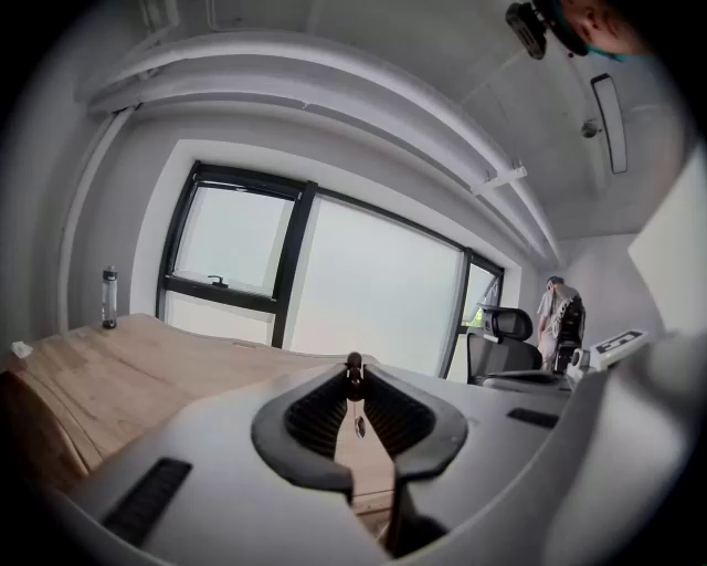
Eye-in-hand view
Of the two, the spot at pixel x=428, y=222 and the spot at pixel x=267, y=257, the farther is the spot at pixel x=428, y=222.
Of the two, the spot at pixel x=297, y=346 and the spot at pixel x=386, y=420, the farther is the spot at pixel x=297, y=346.
Of the two, the spot at pixel x=323, y=415 and the spot at pixel x=280, y=359, the farther is the spot at pixel x=280, y=359.
Seen from the camera, the spot at pixel x=214, y=211 lies at a depth of 926 mm.
Measured point to point, the spot at pixel x=323, y=415 and the spot at pixel x=280, y=359 are 713 mm apart.
The vector from the spot at pixel x=267, y=257 to the spot at pixel x=386, y=420 has a length of 1200 mm.
The segment joining the spot at pixel x=214, y=211 and the spot at pixel x=297, y=346 has a length of 1148 mm.
